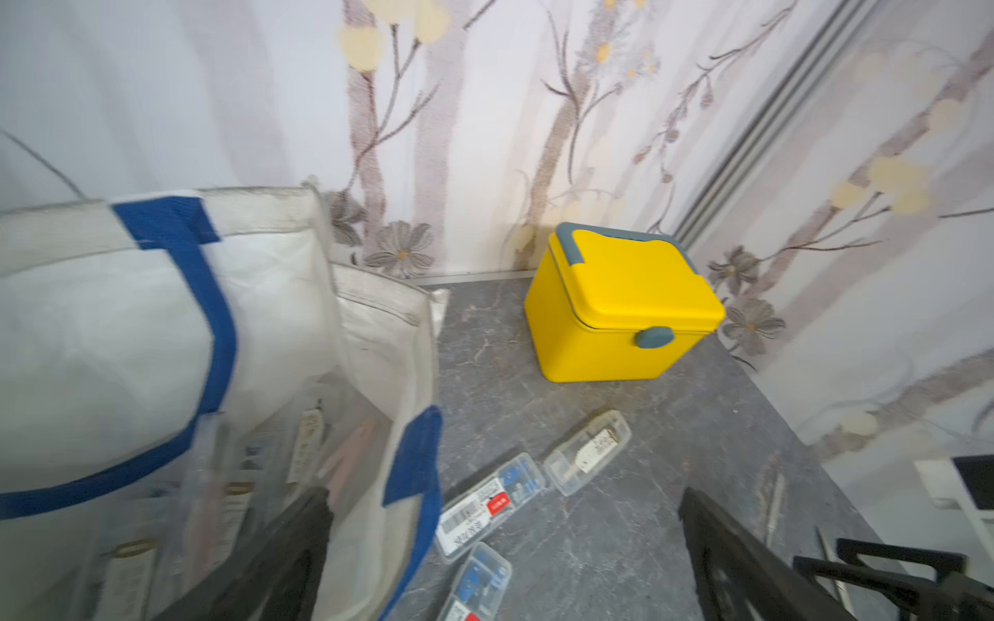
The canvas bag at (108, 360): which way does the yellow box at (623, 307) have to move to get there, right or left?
Left.

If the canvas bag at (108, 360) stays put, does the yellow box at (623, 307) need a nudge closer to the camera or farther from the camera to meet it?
Closer.

